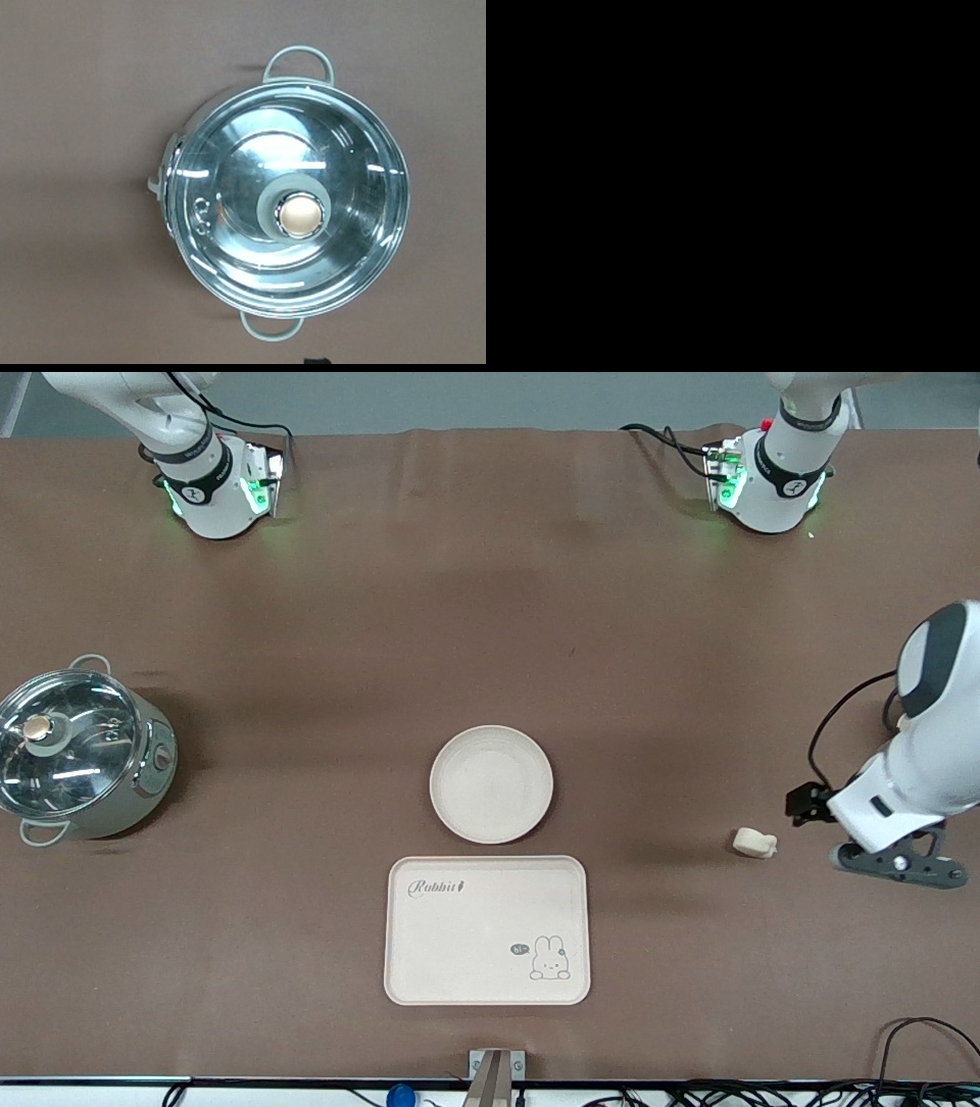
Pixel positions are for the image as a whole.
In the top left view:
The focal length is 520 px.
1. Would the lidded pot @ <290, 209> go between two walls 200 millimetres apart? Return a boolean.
False
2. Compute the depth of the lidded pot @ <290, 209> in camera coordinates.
461 millimetres
